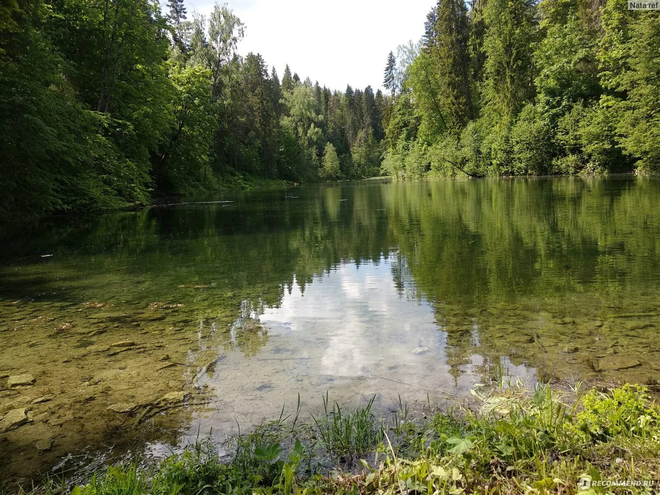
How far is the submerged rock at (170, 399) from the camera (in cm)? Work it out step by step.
Edges: (158, 399), (185, 396)
Real size ~ 22.0 cm
Size in pixels = sqrt((185 - 158)**2 + (399 - 396)**2) = 27 px
Focal length ~ 430 px
Depth = focal length * real size / size in pixels = 430 * 22.0 / 27 = 350.4 cm
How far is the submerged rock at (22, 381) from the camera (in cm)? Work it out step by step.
Edges: (6, 382), (34, 378)
Real size ~ 25.3 cm
Size in pixels = sqrt((34 - 6)**2 + (382 - 378)**2) = 28 px
Depth = focal length * real size / size in pixels = 430 * 25.3 / 28 = 388.5 cm
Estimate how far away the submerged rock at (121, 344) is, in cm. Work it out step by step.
Edges: (110, 345), (135, 342)
Real size ~ 27.5 cm
Size in pixels = sqrt((135 - 110)**2 + (345 - 342)**2) = 25 px
Depth = focal length * real size / size in pixels = 430 * 27.5 / 25 = 473.0 cm
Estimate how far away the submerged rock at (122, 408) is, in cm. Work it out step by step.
Edges: (107, 408), (136, 408)
Real size ~ 22.0 cm
Size in pixels = 136 - 107 = 29 px
Depth = focal length * real size / size in pixels = 430 * 22.0 / 29 = 326.2 cm
